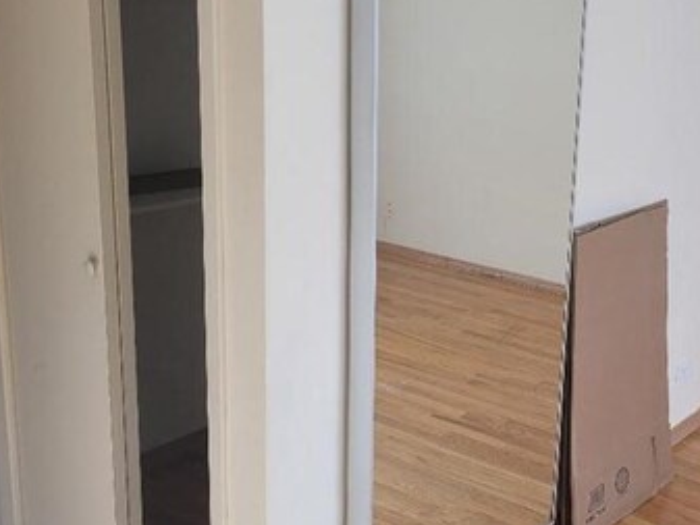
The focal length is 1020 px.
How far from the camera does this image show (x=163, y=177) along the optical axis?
3.45 meters

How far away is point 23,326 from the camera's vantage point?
8.43 ft

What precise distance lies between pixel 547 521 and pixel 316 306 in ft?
4.07

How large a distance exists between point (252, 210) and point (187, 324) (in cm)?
162

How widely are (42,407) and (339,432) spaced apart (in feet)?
2.71

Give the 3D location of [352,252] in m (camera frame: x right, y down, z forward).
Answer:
(0.01, -0.02, 2.06)

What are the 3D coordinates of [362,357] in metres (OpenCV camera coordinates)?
(0.03, 0.20, 2.13)

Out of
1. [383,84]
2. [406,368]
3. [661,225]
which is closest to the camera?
[383,84]

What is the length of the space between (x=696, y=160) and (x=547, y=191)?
2.82ft

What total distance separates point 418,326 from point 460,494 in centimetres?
56

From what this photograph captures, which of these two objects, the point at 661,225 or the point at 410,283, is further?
the point at 661,225

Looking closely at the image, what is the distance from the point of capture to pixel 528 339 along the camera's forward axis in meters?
2.74

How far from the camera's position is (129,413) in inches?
96.1

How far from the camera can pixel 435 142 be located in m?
2.36

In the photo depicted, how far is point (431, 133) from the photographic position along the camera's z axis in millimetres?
2331

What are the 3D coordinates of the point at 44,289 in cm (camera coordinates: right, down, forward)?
(-70, 6, 248)

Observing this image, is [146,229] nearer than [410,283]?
No

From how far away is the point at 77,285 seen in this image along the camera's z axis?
238 cm

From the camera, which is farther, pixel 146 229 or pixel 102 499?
pixel 146 229

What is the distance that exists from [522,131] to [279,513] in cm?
113

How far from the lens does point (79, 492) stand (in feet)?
8.37

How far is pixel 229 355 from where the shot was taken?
204cm

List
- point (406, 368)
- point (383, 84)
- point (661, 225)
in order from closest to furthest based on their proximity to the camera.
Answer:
point (383, 84)
point (406, 368)
point (661, 225)
